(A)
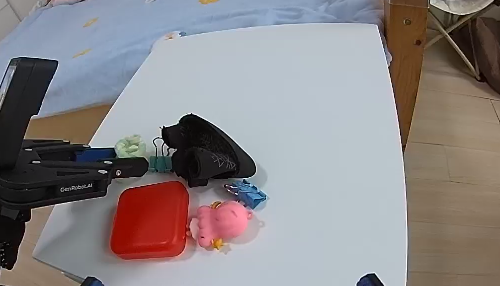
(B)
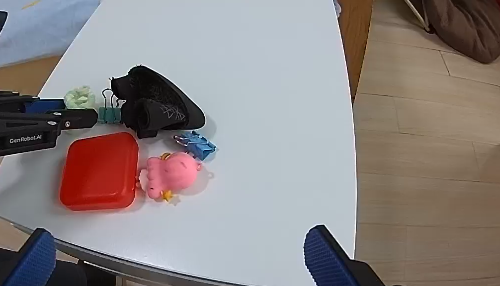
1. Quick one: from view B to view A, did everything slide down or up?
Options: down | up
down
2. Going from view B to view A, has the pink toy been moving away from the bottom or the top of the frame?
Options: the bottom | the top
the top
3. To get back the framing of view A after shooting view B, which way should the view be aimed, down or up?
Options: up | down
up
